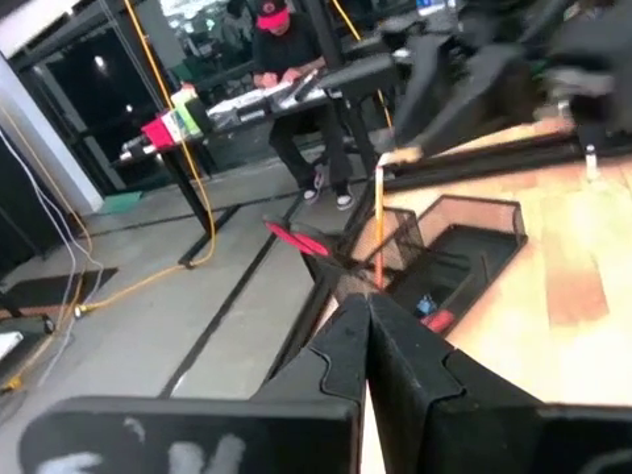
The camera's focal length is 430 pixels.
**Question:** At what distance from the camera does the point at (x=194, y=362) appear?
**Answer:** 1.89 meters

**Question:** From where this photo was taken, how far away is the point at (x=244, y=368)?
**Answer:** 1.74 meters

**Question:** What's the range from the camera to the point at (x=55, y=124)?
**Answer:** 4.00 meters

**Question:** Tell me how far into the scene the point at (x=523, y=246) sits, measured from the camera.
**Answer:** 0.48 meters

**Question:** Please tell me the depth of the point at (x=104, y=238) as seen from the camera.
**Answer:** 3.88 meters

**Question:** The point at (x=206, y=240) is how far from the camera?
**Answer:** 2.98 meters

**Question:** From where this photo was taken, how far away is the point at (x=204, y=238)?
**Answer:** 3.01 meters

